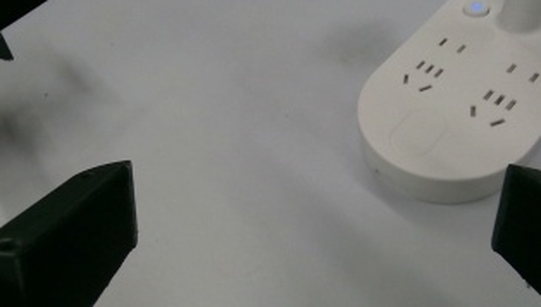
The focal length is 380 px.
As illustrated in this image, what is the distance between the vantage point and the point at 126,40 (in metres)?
0.389

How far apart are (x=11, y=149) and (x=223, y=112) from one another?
212mm

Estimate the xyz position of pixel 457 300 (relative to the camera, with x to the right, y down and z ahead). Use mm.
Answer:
(94, 74, 186)

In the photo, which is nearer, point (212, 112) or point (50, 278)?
point (50, 278)

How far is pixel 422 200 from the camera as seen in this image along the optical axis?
0.215 meters

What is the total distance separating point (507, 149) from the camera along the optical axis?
188mm

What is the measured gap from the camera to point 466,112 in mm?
204

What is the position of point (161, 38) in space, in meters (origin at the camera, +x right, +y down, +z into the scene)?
(-0.110, -0.115, 0.373)

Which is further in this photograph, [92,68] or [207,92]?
[92,68]

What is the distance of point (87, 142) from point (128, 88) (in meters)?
0.061

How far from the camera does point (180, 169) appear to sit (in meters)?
0.279

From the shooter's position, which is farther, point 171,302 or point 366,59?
point 366,59

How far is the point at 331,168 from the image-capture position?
245 millimetres

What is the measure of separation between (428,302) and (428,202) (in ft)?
0.180

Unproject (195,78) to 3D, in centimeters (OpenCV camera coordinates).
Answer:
(-6.6, -6.6, 32.8)

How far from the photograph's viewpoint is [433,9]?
11.48 inches

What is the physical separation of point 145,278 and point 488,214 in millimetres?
208

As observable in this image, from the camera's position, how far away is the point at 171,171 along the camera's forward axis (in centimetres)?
28.1

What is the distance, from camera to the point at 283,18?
0.337m

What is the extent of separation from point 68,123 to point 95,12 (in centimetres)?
16.6

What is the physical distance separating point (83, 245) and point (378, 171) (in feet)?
0.599

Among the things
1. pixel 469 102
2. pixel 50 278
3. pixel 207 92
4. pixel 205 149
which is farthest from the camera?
pixel 207 92

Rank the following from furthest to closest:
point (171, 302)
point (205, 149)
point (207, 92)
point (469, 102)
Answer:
point (207, 92) > point (205, 149) > point (171, 302) > point (469, 102)
